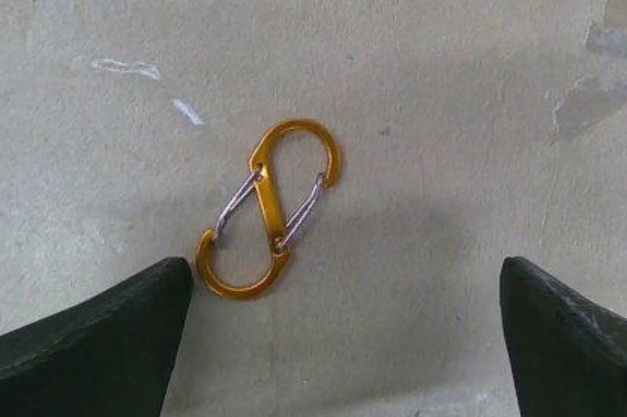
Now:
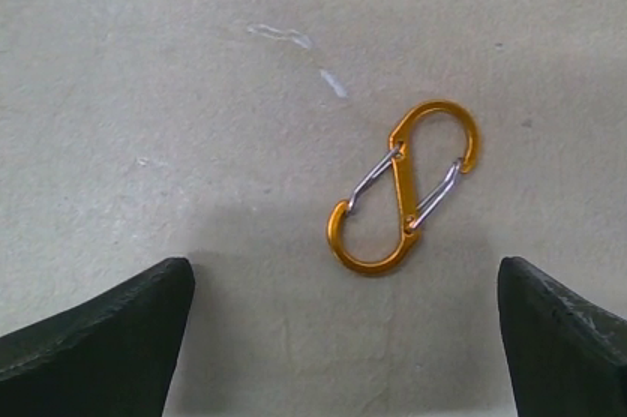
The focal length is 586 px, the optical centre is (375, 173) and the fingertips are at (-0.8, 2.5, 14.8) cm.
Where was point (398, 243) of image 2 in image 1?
[270, 264]
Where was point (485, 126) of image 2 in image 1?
[344, 139]
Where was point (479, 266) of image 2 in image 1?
[353, 275]
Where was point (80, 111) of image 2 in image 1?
out of view
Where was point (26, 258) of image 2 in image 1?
out of view
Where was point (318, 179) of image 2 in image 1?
[182, 210]
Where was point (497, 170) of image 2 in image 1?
[360, 180]
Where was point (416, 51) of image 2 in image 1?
[268, 72]
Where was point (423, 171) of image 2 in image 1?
[287, 190]
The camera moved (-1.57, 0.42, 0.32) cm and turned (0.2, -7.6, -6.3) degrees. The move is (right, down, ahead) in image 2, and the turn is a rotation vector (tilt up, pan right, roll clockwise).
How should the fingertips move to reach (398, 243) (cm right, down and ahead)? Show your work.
In image 1: (270, 264)
Lens distortion: small
Without the rotation = (270, 264) rotated by (-0.2, 7.6, 6.3) degrees = (339, 257)
Disparity in x = 339 - 398 = -59 px
Pixels from centre = 339 - 375 = -36 px
Depth = (focal length * move right - pixels from centre * move ahead) / disparity = (586 * (-1.57) - (-36) * 0.32) / (-59) = (-920.02 - (-11.52)) / (-59) = -908.5 / (-59) = 15.4 cm
Right of the camera = (x - centre x) * depth / focal length = (398 - 375) * 15.4 / 586 = 0.6 cm
Down from the camera = (y - centre y) * depth / focal length = (243 - 173) * 15.4 / 586 = 1.8 cm
From the fingertips = (right, down, depth) - fingertips = (0.6, 1.8, 15.4) - (-0.8, 2.5, 14.8) = (1.4, -0.7, 0.6) cm
Between the fingers? maybe
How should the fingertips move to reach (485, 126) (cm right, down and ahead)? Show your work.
In image 1: (344, 139)
Lens distortion: small
Without the rotation = (344, 139) rotated by (-0.2, 7.6, 6.3) degrees = (426, 142)
Disparity in x = 426 - 485 = -59 px
Pixels from centre = 426 - 375 = 51 px
Depth = (focal length * move right - pixels from centre * move ahead) / disparity = (586 * (-1.57) - 51 * 0.32) / (-59) = (-920.02 - 16.32) / (-59) = -936.34 / (-59) = 15.9 cm
Right of the camera = (x - centre x) * depth / focal length = (485 - 375) * 15.9 / 586 = 3.0 cm
Down from the camera = (y - centre y) * depth / focal length = (126 - 173) * 15.9 / 586 = -1.3 cm
From the fingertips = (right, down, depth) - fingertips = (3.0, -1.3, 15.9) - (-0.8, 2.5, 14.8) = (3.8, -3.8, 1.1) cm
Between the fingers? no
